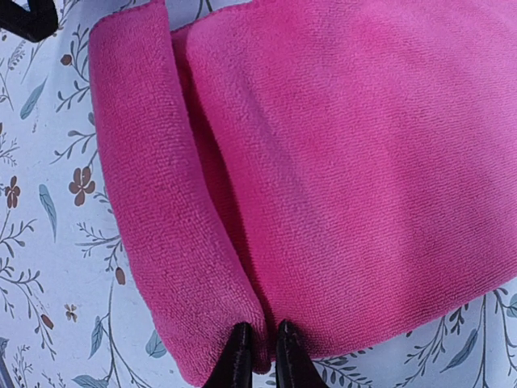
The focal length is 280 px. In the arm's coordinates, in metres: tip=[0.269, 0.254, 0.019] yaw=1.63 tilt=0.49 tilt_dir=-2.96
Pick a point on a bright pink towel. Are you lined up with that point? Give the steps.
Bright pink towel: at (309, 162)
Where the gripper would land: (265, 318)
Error right in the image ≈ 0.018 m
Error up in the image ≈ 0.062 m
Image right, in the arm's axes = (cos(yaw), sin(yaw)) = (cos(1.63), sin(1.63)) = (-0.059, 0.998)
Image up, in the arm's axes = (-sin(yaw), cos(yaw)) = (-0.998, -0.059)
Move = error right * image right + error up * image up = 0.018 * (-0.059, 0.998) + 0.062 * (-0.998, -0.059) = (-0.063, 0.014) m
Target = tip + move = (0.269, 0.254) + (-0.063, 0.014) = (0.206, 0.268) m
Distance to move = sqrt((-0.063)^2 + 0.014^2) = 0.065 m
Lined up (within 0.02 m)? 0.065 >= 0.02, so no
